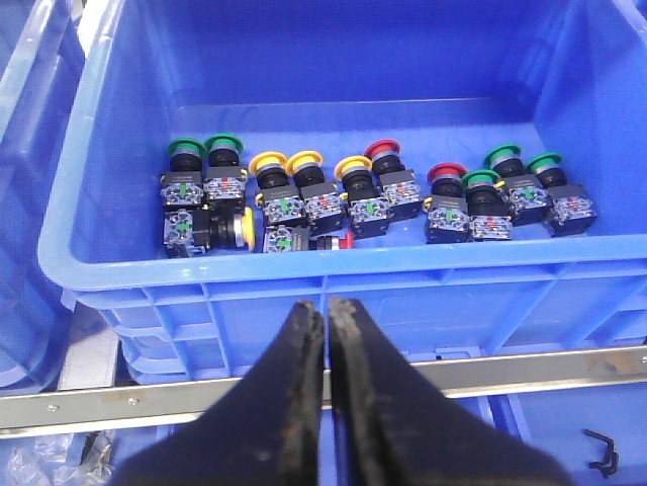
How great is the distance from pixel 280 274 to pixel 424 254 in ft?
0.25

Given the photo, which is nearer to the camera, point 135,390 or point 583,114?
point 135,390

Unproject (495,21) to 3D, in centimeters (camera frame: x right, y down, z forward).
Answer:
(17.3, -20.0, 50.3)

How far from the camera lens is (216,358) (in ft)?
1.15

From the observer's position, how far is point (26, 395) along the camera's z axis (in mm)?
343

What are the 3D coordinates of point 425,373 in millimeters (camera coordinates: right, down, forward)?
(75, 114, 372)

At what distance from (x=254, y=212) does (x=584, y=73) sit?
13.17 inches

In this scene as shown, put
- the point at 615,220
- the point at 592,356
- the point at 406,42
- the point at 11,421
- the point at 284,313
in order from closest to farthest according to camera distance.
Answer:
the point at 284,313 < the point at 11,421 < the point at 592,356 < the point at 615,220 < the point at 406,42

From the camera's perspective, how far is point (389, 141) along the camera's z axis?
48.8cm

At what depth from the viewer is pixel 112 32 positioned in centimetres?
35.9

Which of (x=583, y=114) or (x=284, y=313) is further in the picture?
(x=583, y=114)

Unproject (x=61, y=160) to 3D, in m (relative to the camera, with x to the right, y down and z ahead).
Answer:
(-0.150, -0.034, 0.286)

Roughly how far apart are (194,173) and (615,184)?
0.37 meters

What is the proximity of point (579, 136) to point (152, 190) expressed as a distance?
1.314 feet

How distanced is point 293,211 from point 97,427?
219 mm

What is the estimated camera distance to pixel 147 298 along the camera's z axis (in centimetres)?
26.4

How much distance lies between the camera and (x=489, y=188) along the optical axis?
0.46 m

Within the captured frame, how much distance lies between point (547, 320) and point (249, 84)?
0.37m

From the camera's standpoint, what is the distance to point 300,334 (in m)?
0.10

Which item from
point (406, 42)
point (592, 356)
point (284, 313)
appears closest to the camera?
point (284, 313)

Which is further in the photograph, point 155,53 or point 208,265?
point 155,53

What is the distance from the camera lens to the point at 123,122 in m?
0.36

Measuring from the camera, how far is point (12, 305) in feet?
1.05
